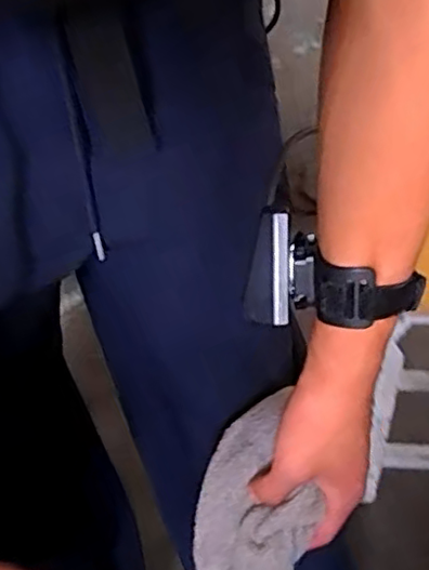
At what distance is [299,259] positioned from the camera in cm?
39.1

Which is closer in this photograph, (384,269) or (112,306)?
(384,269)

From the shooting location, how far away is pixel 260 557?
0.428 meters

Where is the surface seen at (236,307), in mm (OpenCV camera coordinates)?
(17, 18, 521)

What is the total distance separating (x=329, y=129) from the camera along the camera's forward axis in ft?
1.100

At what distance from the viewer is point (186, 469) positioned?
58.7 centimetres

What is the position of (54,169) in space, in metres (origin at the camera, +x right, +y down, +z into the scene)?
(-0.100, -0.072, 0.435)

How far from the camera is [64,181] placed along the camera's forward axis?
438 millimetres

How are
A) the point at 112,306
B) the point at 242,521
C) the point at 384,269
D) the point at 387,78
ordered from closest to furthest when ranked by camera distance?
1. the point at 387,78
2. the point at 384,269
3. the point at 242,521
4. the point at 112,306

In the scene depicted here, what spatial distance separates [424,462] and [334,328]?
70.3 cm

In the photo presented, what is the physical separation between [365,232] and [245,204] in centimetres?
17.6

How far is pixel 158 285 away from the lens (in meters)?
0.528

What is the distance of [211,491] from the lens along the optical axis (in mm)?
468

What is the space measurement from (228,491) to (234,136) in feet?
0.823

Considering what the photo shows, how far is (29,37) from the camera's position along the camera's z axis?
0.402 metres

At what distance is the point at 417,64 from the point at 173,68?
0.196m

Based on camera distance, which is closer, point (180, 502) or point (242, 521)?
point (242, 521)

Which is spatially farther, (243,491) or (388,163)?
(243,491)

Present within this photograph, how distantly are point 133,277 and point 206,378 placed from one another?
98mm

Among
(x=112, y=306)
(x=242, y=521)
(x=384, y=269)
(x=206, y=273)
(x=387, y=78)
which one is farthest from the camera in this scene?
(x=112, y=306)

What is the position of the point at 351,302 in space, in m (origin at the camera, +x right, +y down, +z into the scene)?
(0.074, 0.009, 0.363)

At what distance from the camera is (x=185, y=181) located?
48.5 centimetres

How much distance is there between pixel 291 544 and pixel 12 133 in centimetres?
31.3
